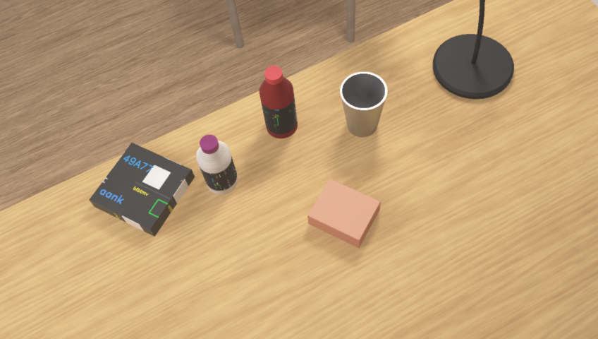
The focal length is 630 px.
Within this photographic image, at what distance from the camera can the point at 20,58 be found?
2.20 metres

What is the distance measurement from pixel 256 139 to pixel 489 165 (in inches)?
16.79

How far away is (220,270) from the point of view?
1.05 meters

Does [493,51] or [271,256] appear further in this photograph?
[493,51]

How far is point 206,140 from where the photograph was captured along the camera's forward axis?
1.02m

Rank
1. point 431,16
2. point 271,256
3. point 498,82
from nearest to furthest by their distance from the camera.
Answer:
1. point 271,256
2. point 498,82
3. point 431,16

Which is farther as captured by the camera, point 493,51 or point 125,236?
point 493,51

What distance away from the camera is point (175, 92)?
2.08 meters

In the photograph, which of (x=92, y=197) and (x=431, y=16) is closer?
(x=92, y=197)

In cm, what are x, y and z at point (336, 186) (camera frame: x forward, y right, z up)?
(107.8, 6.4, -2.8)

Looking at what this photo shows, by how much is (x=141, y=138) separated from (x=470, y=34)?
114.6 centimetres

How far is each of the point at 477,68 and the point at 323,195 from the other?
15.85 inches

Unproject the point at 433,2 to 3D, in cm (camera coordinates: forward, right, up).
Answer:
(220.2, 47.2, 58.5)

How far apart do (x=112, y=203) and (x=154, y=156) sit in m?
0.11

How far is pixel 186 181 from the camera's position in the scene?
1.12 m

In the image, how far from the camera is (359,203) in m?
1.06

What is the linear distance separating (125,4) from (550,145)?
5.544ft

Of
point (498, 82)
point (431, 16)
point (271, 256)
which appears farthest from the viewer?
point (431, 16)

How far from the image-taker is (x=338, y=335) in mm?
986

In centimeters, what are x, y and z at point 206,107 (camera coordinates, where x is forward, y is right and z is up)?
(204.4, -30.2, 20.1)

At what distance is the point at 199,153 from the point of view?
104.4 centimetres

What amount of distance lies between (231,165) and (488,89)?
0.50 metres

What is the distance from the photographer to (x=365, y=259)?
1.04 meters
